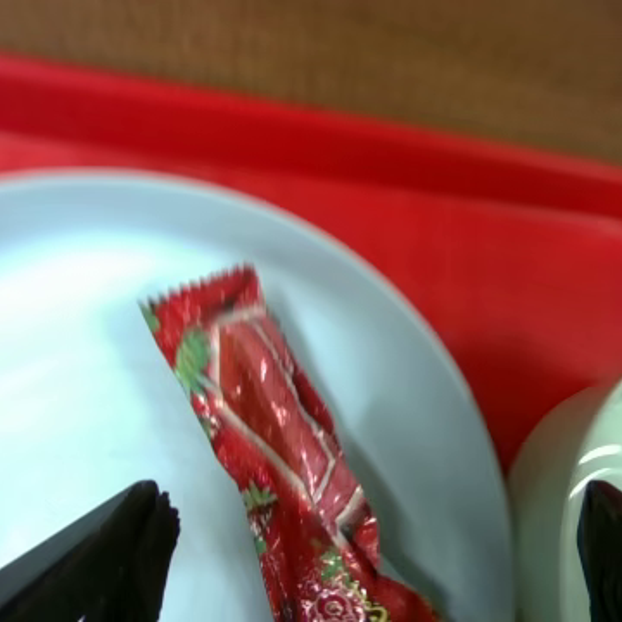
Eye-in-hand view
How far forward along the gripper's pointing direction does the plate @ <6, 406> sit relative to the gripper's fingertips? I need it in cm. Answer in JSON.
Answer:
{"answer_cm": 3.3}
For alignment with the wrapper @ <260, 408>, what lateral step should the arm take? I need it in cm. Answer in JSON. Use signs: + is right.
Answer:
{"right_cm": -2.7}
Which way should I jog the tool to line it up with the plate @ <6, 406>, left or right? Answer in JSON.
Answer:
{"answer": "left"}
